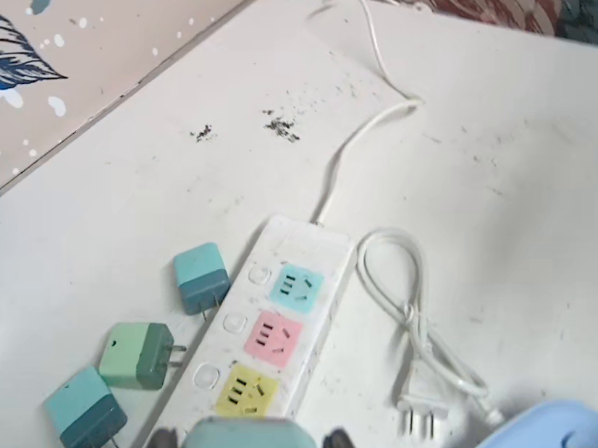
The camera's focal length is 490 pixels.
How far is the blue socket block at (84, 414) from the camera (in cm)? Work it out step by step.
Real size ~ 4.9 cm
Edge pixels: (63, 384), (104, 443)
Size in pixels = sqrt((104 - 63)**2 + (443 - 384)**2) = 72 px
Distance = focal length * real size / size in pixels = 490 * 4.9 / 72 = 33.3 cm
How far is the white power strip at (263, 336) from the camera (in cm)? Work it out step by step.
Real size ~ 8.1 cm
Edge pixels: (216, 314), (316, 361)
Size in pixels = sqrt((316 - 216)**2 + (361 - 314)**2) = 110 px
Distance = focal length * real size / size in pixels = 490 * 8.1 / 110 = 36.1 cm
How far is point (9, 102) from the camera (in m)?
0.581
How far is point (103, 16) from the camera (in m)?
0.639
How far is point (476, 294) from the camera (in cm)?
37.9
